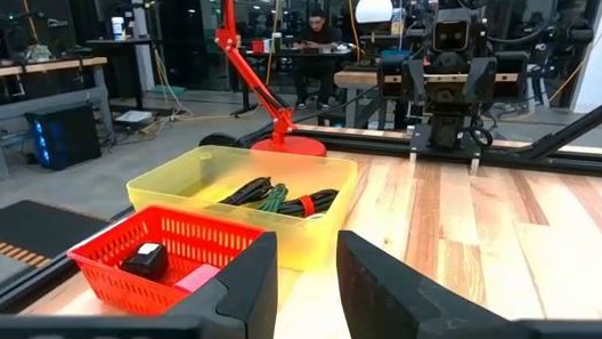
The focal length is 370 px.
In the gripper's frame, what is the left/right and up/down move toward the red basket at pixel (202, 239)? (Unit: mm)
91 left; 133 down
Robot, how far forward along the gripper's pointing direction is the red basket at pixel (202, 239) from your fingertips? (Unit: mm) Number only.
252
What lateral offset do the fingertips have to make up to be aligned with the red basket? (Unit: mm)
91 left
